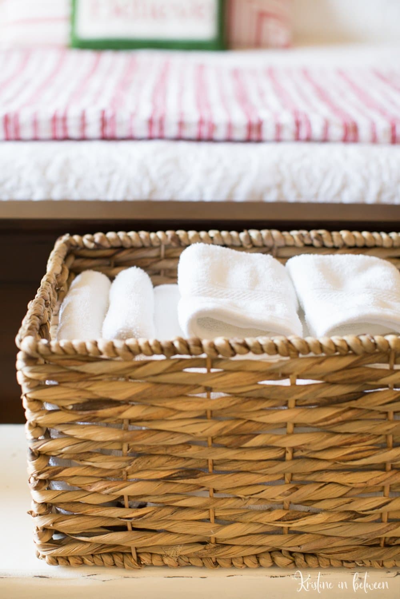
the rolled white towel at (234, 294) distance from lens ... 845 mm
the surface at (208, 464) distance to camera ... 791 mm
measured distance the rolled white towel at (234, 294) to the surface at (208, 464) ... 156 mm
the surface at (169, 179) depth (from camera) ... 1097 mm
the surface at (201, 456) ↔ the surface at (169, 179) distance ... 419 mm
